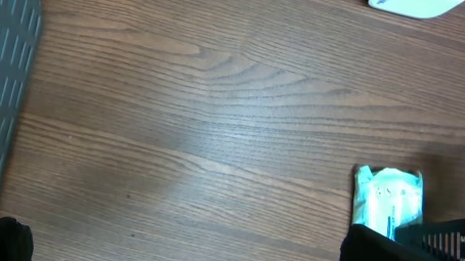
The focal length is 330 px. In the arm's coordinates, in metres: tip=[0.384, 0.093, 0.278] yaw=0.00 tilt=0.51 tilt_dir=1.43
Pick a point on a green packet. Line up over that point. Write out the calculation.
Green packet: pixel (388, 197)
Where the gripper would land: (163, 162)
Gap right in the picture ~ 0.255 m
Gap up in the picture ~ -0.036 m
Picture right, in the arm's axes = (cos(yaw), sin(yaw)) = (cos(0.00), sin(0.00)) = (1.000, 0.000)
Picture up, in the arm's axes = (-sin(yaw), cos(yaw)) = (0.000, 1.000)
Move = gap right * picture right + gap up * picture up = 0.255 * (1.000, 0.000) + (-0.036) * (0.000, 1.000) = (0.255, -0.036) m
New position = tip + move = (0.384, 0.093) + (0.255, -0.036) = (0.639, 0.057) m
Length of the move = sqrt(0.255**2 + (-0.036)**2) = 0.258 m
Lined up before the move (within 0.02 m)? 0.258 >= 0.02, so no
